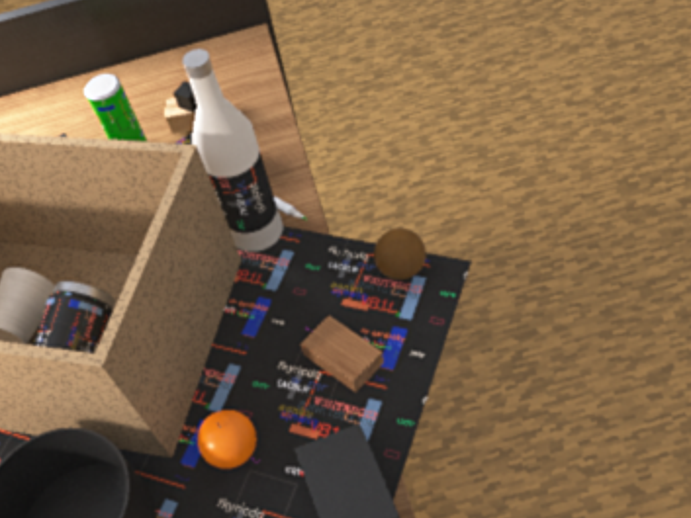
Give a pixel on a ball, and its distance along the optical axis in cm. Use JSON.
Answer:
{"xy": [400, 253], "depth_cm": 101.7}

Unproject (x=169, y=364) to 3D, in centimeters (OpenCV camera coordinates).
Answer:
(-20.4, 12.3, 92.6)

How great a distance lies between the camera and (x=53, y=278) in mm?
1146

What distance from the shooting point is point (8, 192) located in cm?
109.2

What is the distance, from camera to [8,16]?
4.332ft

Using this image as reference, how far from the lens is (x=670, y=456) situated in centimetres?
164.6

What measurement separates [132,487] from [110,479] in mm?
112

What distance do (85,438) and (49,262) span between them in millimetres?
357

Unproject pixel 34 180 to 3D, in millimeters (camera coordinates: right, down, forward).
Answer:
(-406, -101, 1058)

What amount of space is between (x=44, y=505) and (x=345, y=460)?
367 mm

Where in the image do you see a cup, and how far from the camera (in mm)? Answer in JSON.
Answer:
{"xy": [18, 305], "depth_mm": 1038}

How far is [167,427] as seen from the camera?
93.3 cm

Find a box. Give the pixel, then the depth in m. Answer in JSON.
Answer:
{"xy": [347, 489], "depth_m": 0.860}

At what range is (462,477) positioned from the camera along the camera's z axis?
5.494ft

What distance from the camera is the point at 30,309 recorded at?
1.05 metres

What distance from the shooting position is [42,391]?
34.23 inches
